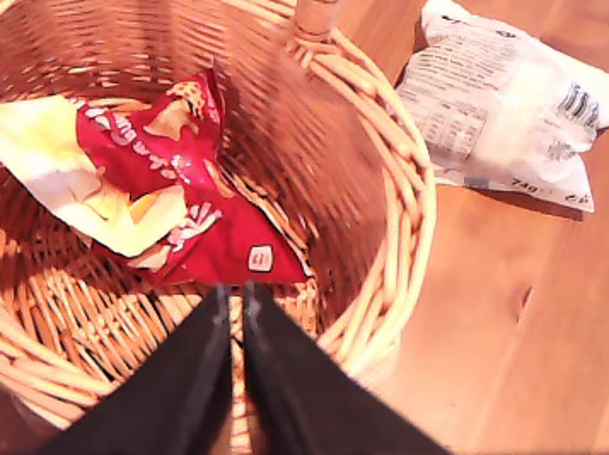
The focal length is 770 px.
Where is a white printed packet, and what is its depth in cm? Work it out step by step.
Location: (507, 109)
Opposite edges: (405, 73), (592, 141)
Size in pixels = √((592 − 405)² + (141 − 73)²) = 199 px
True size ≈ 9.2 cm
Depth = focal length × true size / size in pixels = 770 × 9.2 / 199 = 35.6 cm
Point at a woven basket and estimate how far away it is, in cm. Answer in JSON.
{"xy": [108, 24], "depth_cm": 34.5}
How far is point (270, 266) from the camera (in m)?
0.332
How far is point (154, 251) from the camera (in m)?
0.327
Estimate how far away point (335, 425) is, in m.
0.085
